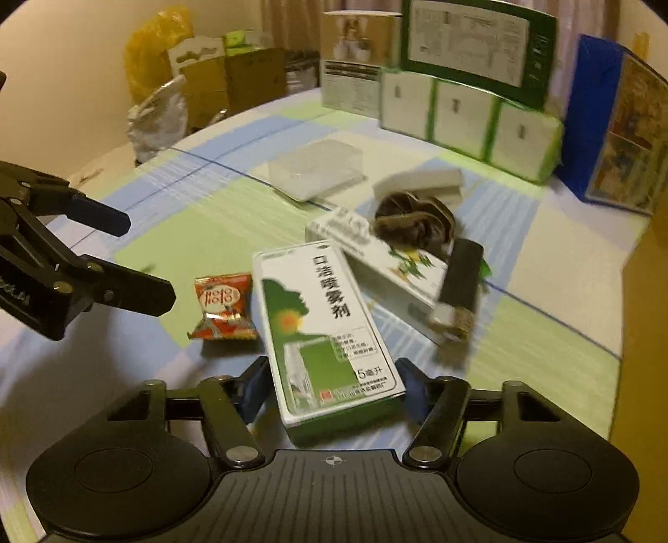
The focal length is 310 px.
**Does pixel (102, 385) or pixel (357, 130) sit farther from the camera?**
pixel (357, 130)

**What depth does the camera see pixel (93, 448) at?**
1.8 inches

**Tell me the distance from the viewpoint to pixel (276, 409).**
6.1 inches

